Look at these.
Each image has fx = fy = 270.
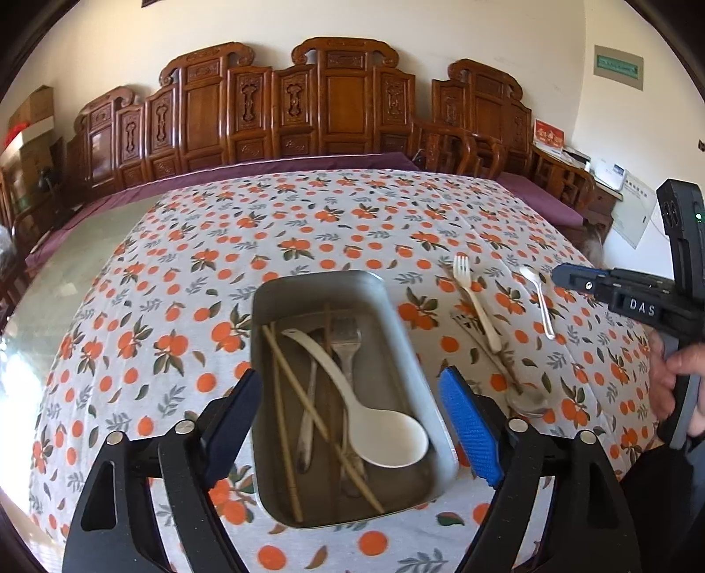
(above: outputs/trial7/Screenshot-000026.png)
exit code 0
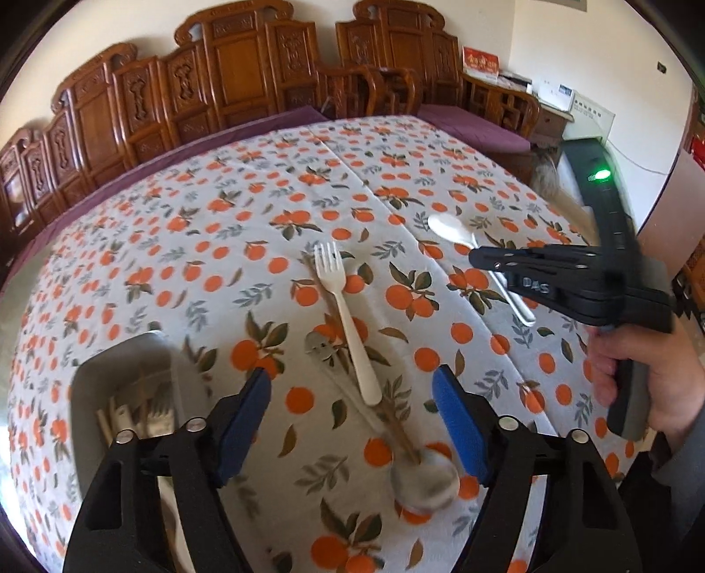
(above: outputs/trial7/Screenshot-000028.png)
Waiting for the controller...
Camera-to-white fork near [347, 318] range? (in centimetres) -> Around 22 cm.
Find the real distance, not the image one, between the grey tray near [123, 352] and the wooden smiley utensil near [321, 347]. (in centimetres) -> Around 16 cm.
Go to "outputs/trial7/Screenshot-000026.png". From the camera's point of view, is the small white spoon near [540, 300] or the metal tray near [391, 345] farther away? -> The small white spoon.
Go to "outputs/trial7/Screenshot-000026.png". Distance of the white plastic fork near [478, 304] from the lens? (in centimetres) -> Around 30 cm.
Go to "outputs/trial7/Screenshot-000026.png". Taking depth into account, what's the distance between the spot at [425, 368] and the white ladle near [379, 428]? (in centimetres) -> Around 9 cm.
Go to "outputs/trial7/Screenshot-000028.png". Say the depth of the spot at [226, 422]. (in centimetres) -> Around 8 cm.
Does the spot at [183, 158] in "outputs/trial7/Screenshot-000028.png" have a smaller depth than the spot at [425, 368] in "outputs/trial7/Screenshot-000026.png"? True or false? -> False.
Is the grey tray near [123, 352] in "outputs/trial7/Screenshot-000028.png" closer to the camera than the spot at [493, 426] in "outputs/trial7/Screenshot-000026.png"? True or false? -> False.
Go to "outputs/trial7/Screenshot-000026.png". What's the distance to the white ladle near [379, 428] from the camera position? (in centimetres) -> Around 18 cm.
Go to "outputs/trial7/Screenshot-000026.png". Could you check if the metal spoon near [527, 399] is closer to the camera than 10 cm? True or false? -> False.
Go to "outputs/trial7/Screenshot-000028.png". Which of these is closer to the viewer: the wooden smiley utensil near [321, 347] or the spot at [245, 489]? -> The spot at [245, 489].
